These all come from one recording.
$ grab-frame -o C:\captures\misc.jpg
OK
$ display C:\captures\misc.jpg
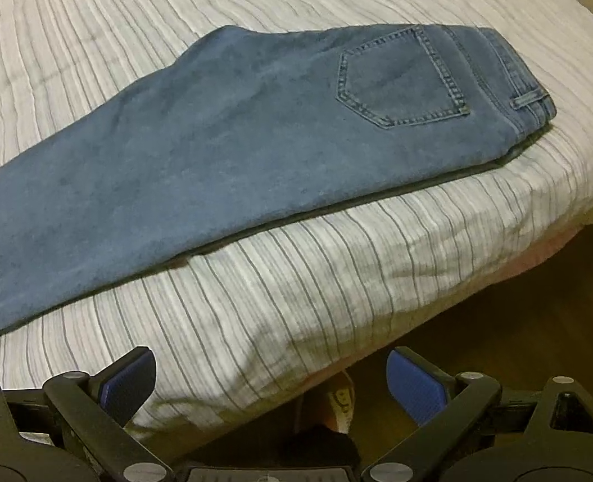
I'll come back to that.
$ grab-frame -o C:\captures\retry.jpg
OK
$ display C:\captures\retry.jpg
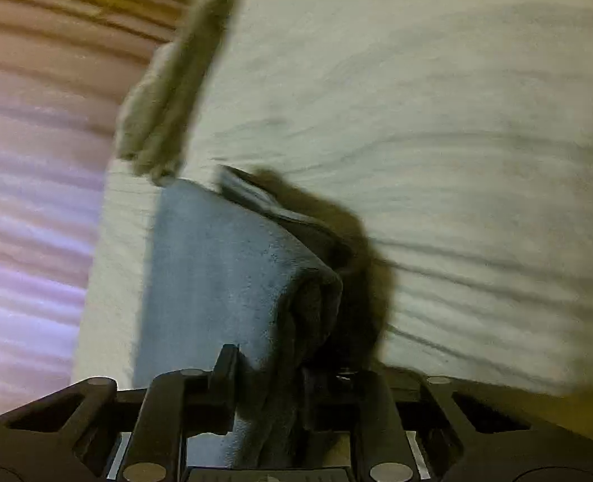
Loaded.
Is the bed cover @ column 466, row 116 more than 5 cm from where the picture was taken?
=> Yep.
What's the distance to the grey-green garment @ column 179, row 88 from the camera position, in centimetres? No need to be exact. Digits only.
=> 46
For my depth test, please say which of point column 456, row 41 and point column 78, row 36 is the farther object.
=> point column 78, row 36
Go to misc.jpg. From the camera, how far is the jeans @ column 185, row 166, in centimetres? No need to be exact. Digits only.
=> 35
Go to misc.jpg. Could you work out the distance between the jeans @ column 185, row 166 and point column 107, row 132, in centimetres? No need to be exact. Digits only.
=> 9
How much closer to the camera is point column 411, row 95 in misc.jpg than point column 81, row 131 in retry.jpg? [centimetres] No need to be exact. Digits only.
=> 116
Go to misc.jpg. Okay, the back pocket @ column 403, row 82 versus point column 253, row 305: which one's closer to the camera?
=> point column 253, row 305
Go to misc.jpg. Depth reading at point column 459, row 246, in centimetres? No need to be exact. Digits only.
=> 33
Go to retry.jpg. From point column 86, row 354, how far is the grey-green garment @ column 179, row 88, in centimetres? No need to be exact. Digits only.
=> 80
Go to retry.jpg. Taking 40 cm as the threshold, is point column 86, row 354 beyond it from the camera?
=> Yep.
